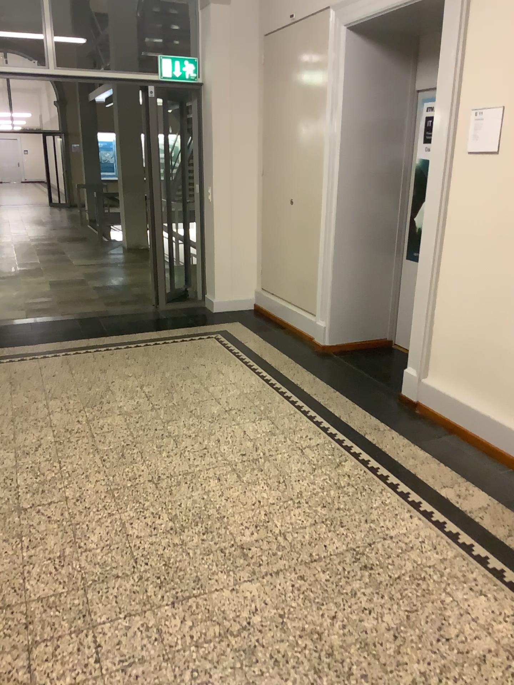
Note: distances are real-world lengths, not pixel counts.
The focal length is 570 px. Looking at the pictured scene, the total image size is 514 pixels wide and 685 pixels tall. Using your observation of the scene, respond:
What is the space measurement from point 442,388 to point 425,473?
0.70 metres

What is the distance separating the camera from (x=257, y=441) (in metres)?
3.14

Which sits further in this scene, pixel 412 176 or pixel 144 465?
pixel 412 176

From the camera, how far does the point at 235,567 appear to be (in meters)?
2.16

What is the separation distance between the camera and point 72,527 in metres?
2.38

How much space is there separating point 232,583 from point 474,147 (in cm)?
239

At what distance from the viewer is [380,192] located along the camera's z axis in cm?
439

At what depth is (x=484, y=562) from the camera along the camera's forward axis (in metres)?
2.20

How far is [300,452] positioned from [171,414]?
0.87 metres

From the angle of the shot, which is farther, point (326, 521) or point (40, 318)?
point (40, 318)

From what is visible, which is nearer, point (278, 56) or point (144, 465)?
point (144, 465)

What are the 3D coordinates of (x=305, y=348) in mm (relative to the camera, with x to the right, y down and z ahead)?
(398, 104, 4586)

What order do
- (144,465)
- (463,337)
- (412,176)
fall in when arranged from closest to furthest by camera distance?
(144,465), (463,337), (412,176)

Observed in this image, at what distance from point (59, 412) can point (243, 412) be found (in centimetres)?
112

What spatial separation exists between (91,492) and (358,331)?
270cm

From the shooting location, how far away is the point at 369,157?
14.0 ft

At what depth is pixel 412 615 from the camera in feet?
6.39

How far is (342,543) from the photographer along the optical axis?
2.31m

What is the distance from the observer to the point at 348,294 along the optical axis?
449 centimetres

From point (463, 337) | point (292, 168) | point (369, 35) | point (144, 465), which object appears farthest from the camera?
point (292, 168)

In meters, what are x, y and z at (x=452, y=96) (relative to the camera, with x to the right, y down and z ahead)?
(1.02, -1.24, 2.96)

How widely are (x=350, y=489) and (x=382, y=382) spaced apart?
4.61 ft

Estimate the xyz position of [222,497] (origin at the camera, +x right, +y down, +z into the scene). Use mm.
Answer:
(-155, 749, 2609)
